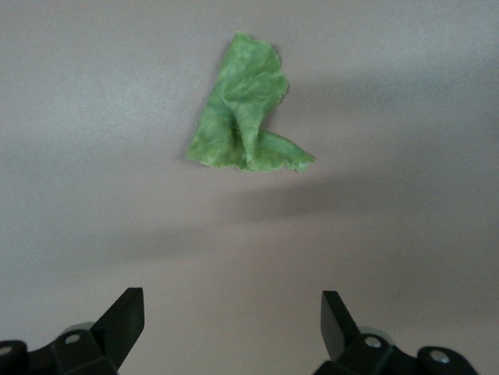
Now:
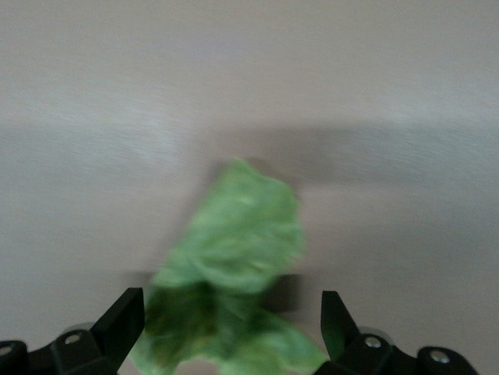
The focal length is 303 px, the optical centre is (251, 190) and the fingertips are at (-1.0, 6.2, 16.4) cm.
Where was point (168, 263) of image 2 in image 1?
[208, 104]
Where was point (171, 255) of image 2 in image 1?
[210, 99]
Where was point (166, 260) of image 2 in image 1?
[207, 103]
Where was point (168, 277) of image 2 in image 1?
[210, 111]
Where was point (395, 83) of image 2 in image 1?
out of view
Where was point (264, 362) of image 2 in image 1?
[273, 157]
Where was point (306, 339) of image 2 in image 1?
[297, 145]
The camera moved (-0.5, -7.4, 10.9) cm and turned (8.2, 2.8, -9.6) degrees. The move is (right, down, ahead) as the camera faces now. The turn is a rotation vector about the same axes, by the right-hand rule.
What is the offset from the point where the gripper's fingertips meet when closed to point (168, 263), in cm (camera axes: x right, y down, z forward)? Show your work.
Same point in image 1: (208, 104)
Lens distortion: small
With the camera's turn undone = (208, 104) rotated by (-8.2, -2.8, 9.6) degrees = (205, 142)
Shift in y = 142 − 263 = -121 px
Pixels from centre = 142 − 190 = -48 px
Depth = (focal length × move down − pixels from centre × move ahead) / shift = (303 × (-7.4) − (-48) × 10.9) / (-121) = (-2242.2 − (-523.2)) / (-121) = -1719 / (-121) = 14.2 cm
Right of the camera = (x − centre x) × depth / focal length = (168 − 251) × 14.2 / 303 = -3.9 cm
Down from the camera = (y − centre y) × depth / focal length = (263 − 190) × 14.2 / 303 = 3.4 cm
Offset = (right, down, depth) − fingertips = (-3.9, 3.4, 14.2) − (-1.0, 6.2, 16.4) = (-2.9, -2.8, -2.2) cm
If I closed now, would that point be between the fingertips? no
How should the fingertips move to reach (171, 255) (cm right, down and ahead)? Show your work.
Same point in image 1: (210, 99)
Lens distortion: small
With the camera's turn undone = (210, 99) rotated by (-8.2, -2.8, 9.6) degrees = (208, 137)
Shift in y = 137 − 255 = -118 px
Pixels from centre = 137 − 190 = -53 px
Depth = (focal length × move down − pixels from centre × move ahead) / shift = (303 × (-7.4) − (-53) × 10.9) / (-118) = (-2242.2 − (-577.7)) / (-118) = -1664.5 / (-118) = 14.1 cm
Right of the camera = (x − centre x) × depth / focal length = (171 − 251) × 14.1 / 303 = -3.7 cm
Down from the camera = (y − centre y) × depth / focal length = (255 − 190) × 14.1 / 303 = 3.0 cm
Offset = (right, down, depth) − fingertips = (-3.7, 3.0, 14.1) − (-1.0, 6.2, 16.4) = (-2.7, -3.2, -2.3) cm
If I closed now, would that point be between the fingertips? no
